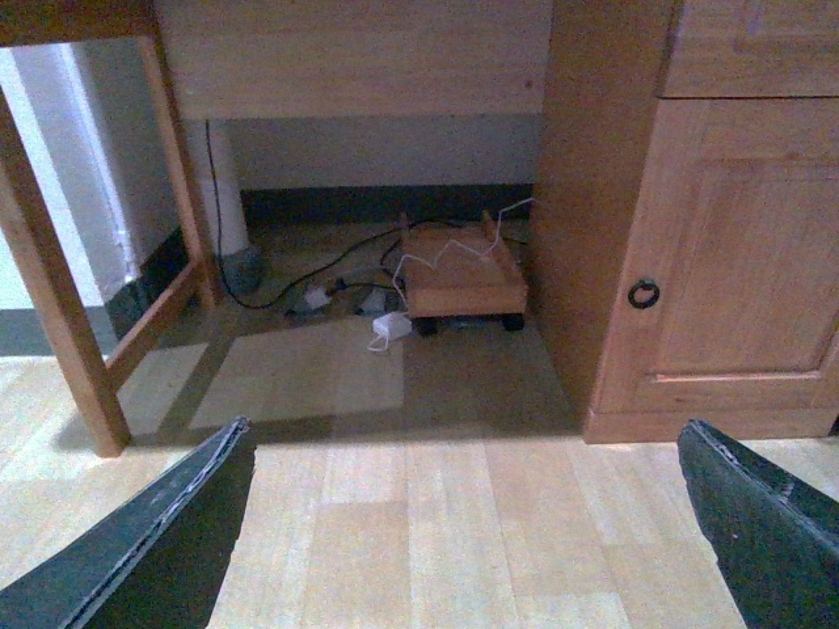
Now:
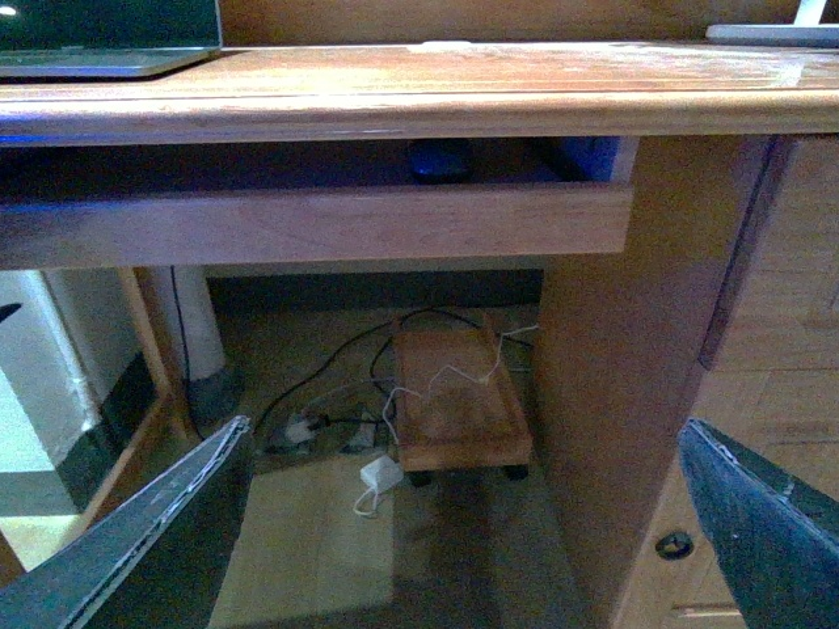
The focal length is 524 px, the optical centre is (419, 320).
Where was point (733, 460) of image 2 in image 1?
on the gripper
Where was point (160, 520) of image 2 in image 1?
on the gripper
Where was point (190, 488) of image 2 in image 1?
on the gripper
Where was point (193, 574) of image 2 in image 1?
on the gripper
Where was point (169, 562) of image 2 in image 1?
on the gripper
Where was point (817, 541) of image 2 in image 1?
on the gripper
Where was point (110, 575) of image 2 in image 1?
on the gripper
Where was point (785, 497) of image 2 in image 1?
on the gripper
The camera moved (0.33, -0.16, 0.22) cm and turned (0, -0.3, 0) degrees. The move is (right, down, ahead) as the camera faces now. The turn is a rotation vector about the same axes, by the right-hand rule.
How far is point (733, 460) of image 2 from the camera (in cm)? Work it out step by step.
Same point in image 1: it moves with the camera, so can't triangulate
Depth: about 8.6 cm
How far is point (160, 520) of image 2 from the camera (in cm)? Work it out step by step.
Same point in image 1: it moves with the camera, so can't triangulate
Depth: about 7.1 cm
